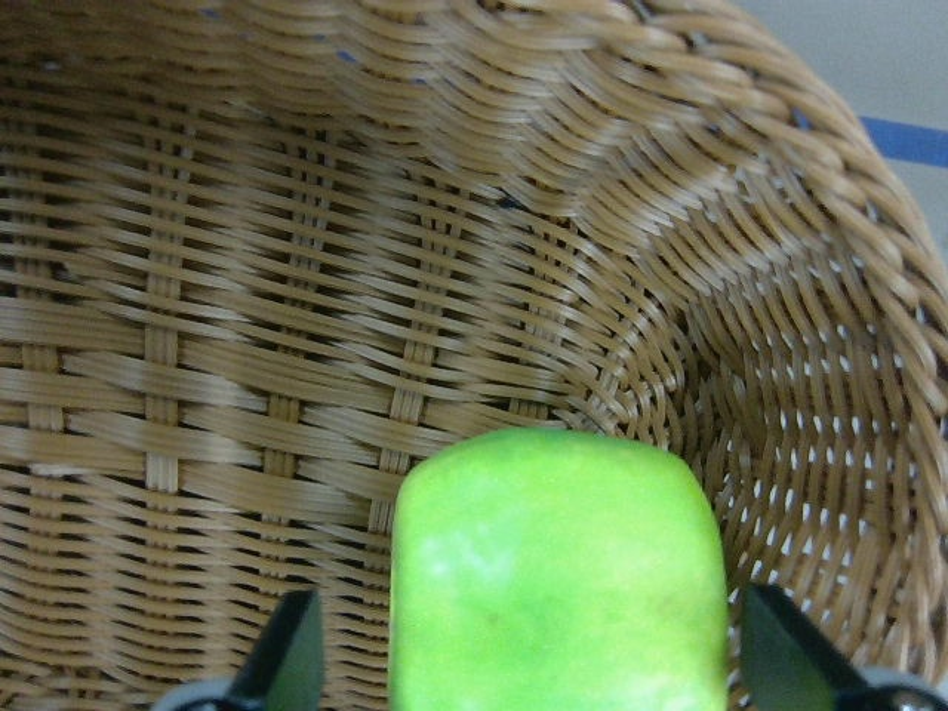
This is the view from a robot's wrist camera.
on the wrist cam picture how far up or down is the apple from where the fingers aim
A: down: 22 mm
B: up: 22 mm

B: up: 22 mm

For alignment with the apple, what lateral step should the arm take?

Right: 3 mm.

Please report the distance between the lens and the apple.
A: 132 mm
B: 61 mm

A: 132 mm

